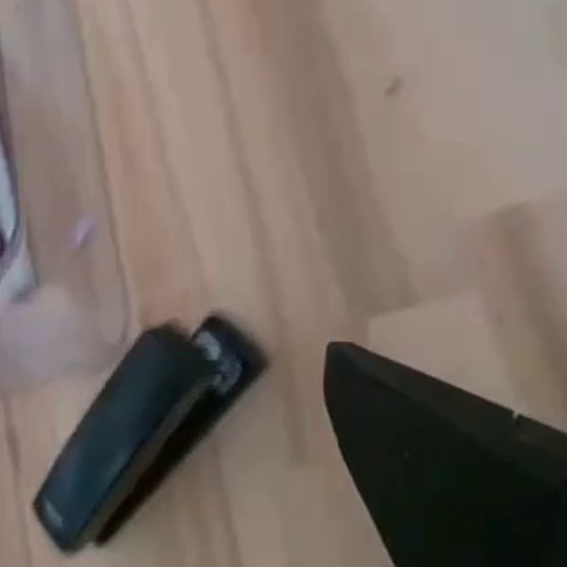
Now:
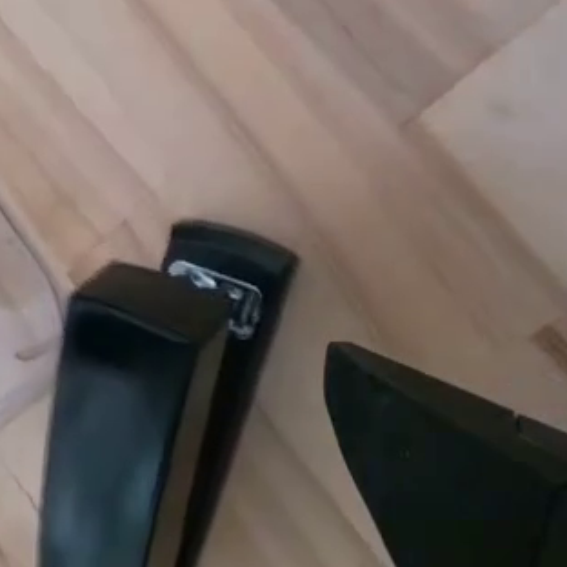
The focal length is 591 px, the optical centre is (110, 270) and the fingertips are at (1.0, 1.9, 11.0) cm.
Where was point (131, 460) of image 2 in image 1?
[118, 445]
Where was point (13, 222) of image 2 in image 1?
[119, 265]
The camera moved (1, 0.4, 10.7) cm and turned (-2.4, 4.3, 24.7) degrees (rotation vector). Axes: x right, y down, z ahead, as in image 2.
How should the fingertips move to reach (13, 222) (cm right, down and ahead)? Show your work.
Match in image 1: (119, 265)
Lens distortion: small
With the camera's turn undone = (119, 265) rotated by (2.4, -4.3, -24.7) degrees = (68, 247)
Disparity in x = 68 - 13 = 55 px
Pixels from centre = 68 - 110 = -42 px
Depth = (focal length * move right - pixels from centre * move ahead) / disparity = (591 * 1 - (-42) * 10.7) / 55 = (591 - (-449.4)) / 55 = 1040.4 / 55 = 18.9 cm
Right of the camera = (x - centre x) * depth / focal length = (13 - 110) * 18.9 / 591 = -3.1 cm
Down from the camera = (y - centre y) * depth / focal length = (222 - 270) * 18.9 / 591 = -1.5 cm
From the fingertips = (right, down, depth) - fingertips = (-3.1, -1.5, 18.9) - (1.0, 1.9, 11.0) = (-4.1, -3.4, 7.9) cm
Between the fingers? no
